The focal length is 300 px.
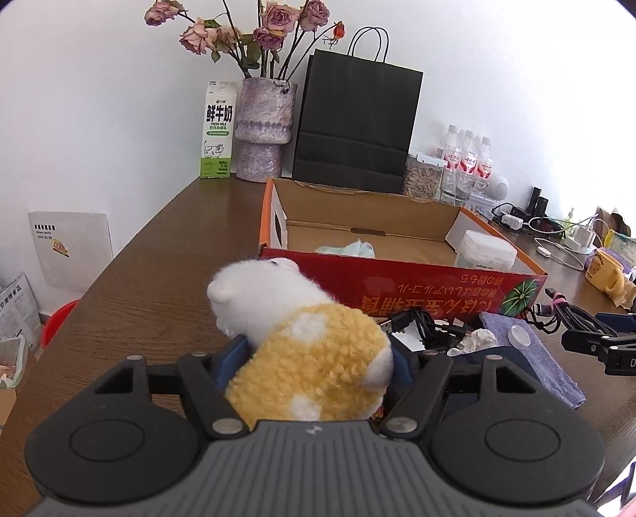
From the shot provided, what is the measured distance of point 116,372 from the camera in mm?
76

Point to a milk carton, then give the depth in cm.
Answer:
(216, 135), 59.6 cm

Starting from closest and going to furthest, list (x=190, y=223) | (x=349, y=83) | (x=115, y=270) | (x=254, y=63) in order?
(x=115, y=270) < (x=190, y=223) < (x=254, y=63) < (x=349, y=83)

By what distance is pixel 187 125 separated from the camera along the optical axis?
65.8 cm

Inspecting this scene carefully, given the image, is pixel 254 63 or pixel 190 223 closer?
pixel 190 223

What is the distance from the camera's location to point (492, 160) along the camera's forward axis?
72.2 cm

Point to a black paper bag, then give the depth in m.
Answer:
(354, 123), 0.597 m

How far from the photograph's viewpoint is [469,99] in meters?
0.66

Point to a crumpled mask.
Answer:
(350, 249)

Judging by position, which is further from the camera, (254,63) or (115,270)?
(254,63)

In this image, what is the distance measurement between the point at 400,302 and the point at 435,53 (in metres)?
0.73

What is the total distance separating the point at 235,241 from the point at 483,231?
36.3 centimetres

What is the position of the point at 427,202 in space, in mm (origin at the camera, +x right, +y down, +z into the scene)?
(182, -104, 452)

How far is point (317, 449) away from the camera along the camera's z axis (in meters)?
0.05

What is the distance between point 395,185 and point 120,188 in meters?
0.77

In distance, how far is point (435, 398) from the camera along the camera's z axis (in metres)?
0.07

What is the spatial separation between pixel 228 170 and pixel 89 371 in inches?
22.43

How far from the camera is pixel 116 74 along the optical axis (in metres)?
0.55

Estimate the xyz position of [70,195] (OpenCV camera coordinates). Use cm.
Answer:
(-79.4, -22.9, 69.9)

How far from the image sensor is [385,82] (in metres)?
0.55

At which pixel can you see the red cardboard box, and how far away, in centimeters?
(397, 278), 24.4 centimeters
